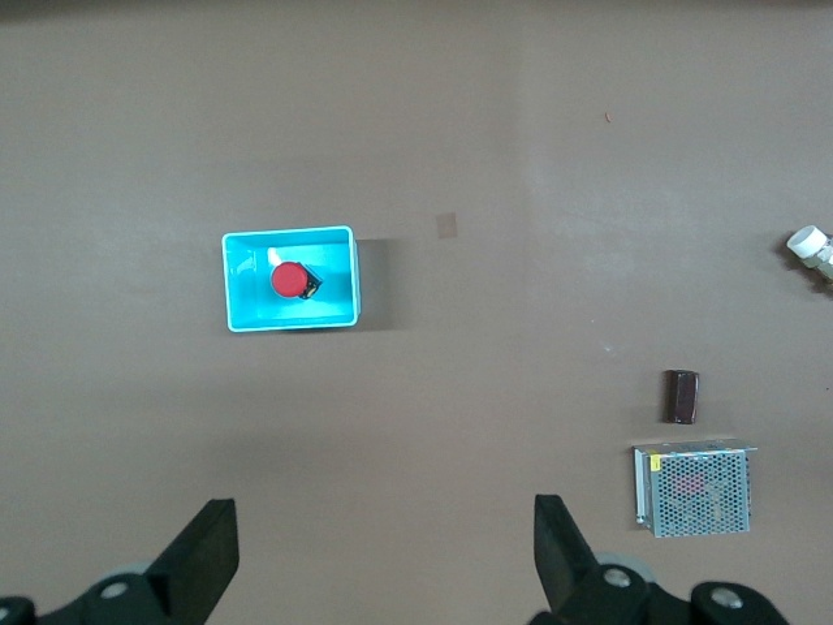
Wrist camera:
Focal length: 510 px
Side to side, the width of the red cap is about 3.8 centimeters.
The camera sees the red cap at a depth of 53.9 centimeters.
